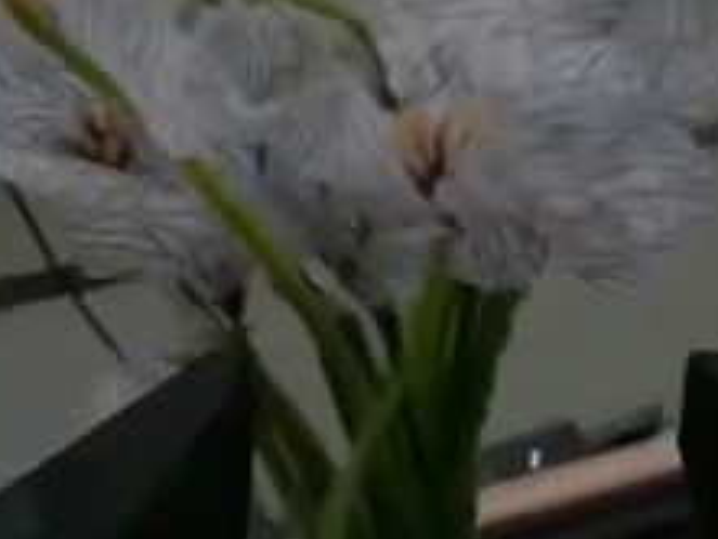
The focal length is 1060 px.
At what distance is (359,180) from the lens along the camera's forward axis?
12.1 cm

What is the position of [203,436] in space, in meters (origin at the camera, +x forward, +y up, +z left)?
(0.086, -0.013, 0.013)

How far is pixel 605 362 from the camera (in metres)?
1.53

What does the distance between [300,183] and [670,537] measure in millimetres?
310

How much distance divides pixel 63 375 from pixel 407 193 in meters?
1.50

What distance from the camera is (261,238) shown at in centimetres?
12.5

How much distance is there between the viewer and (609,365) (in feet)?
5.00

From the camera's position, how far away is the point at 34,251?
67.49 inches

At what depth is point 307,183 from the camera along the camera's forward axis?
0.406ft

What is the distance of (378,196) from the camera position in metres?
0.12

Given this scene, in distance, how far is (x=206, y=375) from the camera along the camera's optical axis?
0.325ft

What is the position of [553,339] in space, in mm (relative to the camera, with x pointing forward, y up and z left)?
(1562, -102, -289)

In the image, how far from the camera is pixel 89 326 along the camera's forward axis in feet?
5.26

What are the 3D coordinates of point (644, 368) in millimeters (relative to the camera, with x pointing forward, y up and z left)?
(1518, -142, -413)
